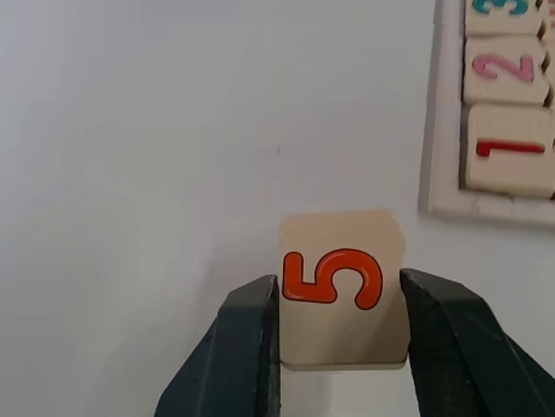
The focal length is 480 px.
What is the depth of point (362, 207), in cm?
15.0
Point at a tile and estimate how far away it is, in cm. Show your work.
Position in the image: (511, 159)
Opposite edges: (466, 148), (552, 153)
Size in the image = √((552 − 466)² + (153 − 148)²) = 86 px
True size ≈ 2.7 cm
Distance from the camera = focal length × true size ÷ size in the image = 480 × 2.7 ÷ 86 = 15.1 cm
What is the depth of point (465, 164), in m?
0.15
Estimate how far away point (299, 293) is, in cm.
9.9
